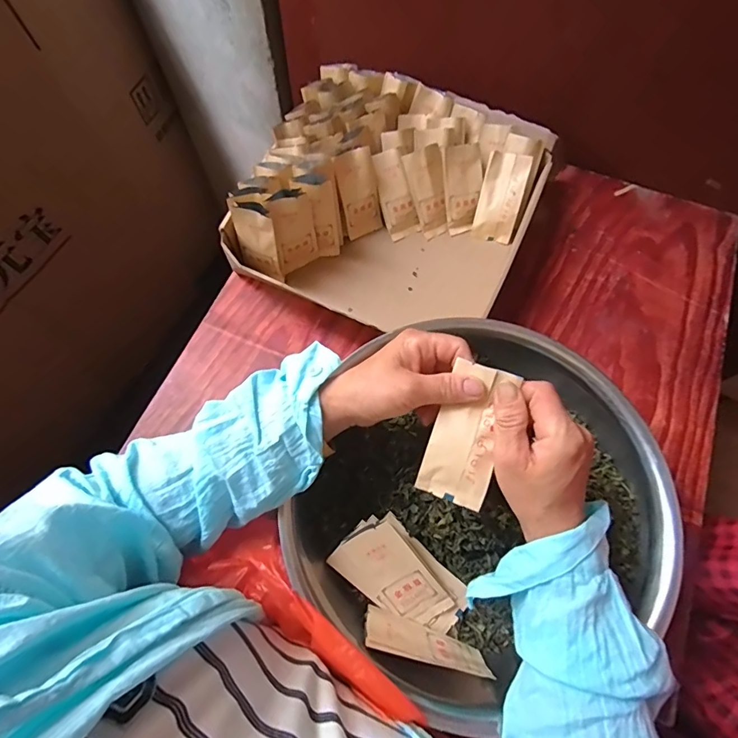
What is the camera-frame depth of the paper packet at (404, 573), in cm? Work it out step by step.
Edges: (353, 532), (454, 624)
True size parallel to the image plane ≈ 12.7 cm
Apparent size = √((454 − 353)² + (624 − 532)²) = 137 px
Focal length ≈ 440 px
Depth = focal length × true size / apparent size = 440 × 12.7 / 137 = 40.8 cm
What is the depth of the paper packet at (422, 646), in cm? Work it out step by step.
Edges: (365, 632), (495, 676)
True size parallel to the image plane ≈ 12.0 cm
Apparent size = √((495 − 365)² + (676 − 632)²) = 137 px
Depth = focal length × true size / apparent size = 440 × 12.0 / 137 = 38.5 cm
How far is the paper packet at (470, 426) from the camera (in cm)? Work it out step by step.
Edges: (489, 367), (446, 499)
True size parallel to the image plane ≈ 10.6 cm
Apparent size = √((489 − 446)² + (499 − 367)²) = 139 px
Depth = focal length × true size / apparent size = 440 × 10.6 / 139 = 33.6 cm
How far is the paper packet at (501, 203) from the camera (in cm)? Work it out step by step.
Edges: (513, 152), (490, 240)
True size parallel to the image plane ≈ 11.8 cm
Apparent size = √((513 − 490)² + (240 − 152)²) = 91 px
Depth = focal length × true size / apparent size = 440 × 11.8 / 91 = 57.1 cm
